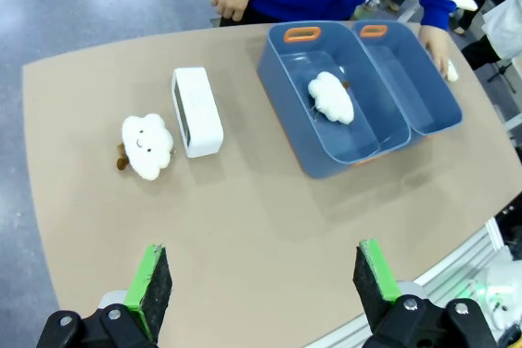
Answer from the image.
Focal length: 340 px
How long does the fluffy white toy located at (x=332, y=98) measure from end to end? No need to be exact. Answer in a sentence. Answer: I'd guess 104 millimeters.
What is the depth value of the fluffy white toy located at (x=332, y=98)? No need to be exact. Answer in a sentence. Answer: It's roughly 589 millimeters from the lens.
